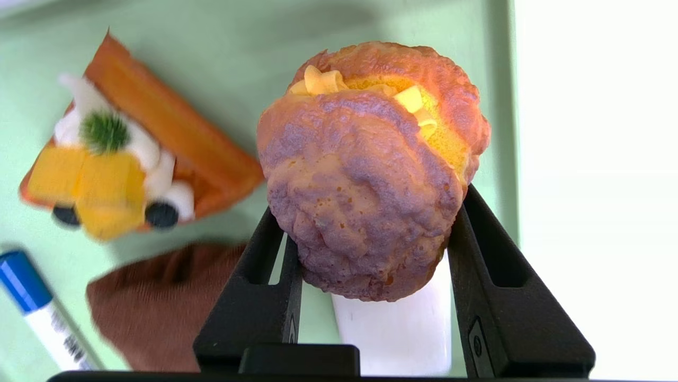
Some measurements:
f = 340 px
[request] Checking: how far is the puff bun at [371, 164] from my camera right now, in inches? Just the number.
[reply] 3.4
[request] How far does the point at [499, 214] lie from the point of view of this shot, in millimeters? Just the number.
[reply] 179
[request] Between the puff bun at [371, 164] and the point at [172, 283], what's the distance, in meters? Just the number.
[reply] 0.124
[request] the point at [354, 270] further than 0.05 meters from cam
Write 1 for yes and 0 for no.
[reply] 1
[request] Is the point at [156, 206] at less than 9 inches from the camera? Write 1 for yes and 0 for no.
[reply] 1
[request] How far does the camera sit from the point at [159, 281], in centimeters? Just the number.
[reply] 16.0
